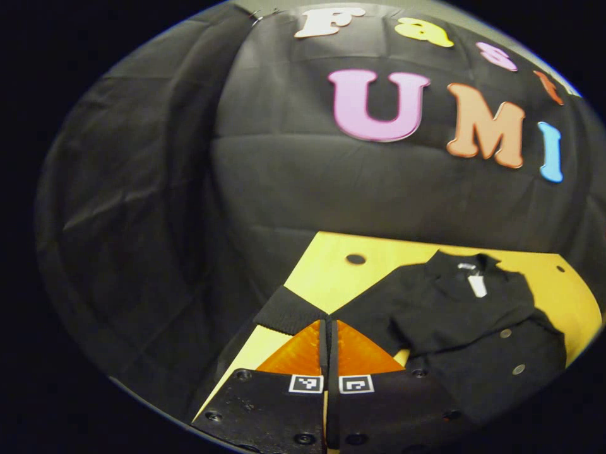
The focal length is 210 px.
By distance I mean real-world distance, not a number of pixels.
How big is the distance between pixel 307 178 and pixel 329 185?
0.238ft

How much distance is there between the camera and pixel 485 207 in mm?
447

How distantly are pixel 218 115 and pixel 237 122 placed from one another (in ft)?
0.313

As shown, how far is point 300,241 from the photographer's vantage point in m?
0.699

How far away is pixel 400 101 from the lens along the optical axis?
422 millimetres

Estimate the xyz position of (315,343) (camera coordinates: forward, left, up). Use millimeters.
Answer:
(97, -5, -76)

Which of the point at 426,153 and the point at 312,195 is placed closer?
the point at 426,153

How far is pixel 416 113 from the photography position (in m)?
0.422

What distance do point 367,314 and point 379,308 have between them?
27mm

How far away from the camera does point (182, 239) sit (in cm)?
51.5

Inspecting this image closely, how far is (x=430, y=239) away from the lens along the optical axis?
1.833 feet

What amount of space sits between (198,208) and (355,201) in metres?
0.506

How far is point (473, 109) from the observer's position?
0.321 meters

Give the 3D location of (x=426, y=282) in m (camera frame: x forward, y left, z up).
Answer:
(0.330, -0.243, -0.129)

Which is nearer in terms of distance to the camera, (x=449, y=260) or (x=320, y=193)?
(x=449, y=260)

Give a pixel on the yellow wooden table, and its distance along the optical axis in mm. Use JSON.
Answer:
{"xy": [330, 271], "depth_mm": 426}

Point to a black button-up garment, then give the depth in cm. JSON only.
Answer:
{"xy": [481, 328], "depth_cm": 17.5}

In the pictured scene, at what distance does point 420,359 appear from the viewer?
182 millimetres

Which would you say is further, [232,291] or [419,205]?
[232,291]
